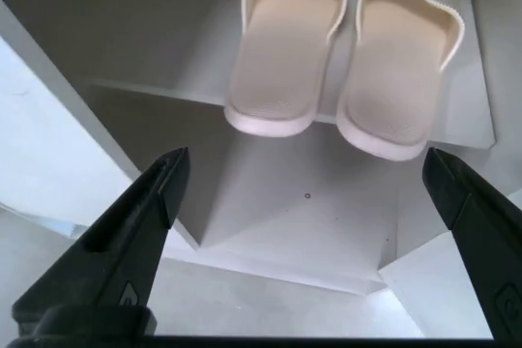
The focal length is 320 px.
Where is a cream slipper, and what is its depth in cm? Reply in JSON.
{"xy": [410, 29], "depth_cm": 25.8}
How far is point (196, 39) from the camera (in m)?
0.282
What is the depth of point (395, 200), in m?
0.469
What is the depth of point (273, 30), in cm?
26.4
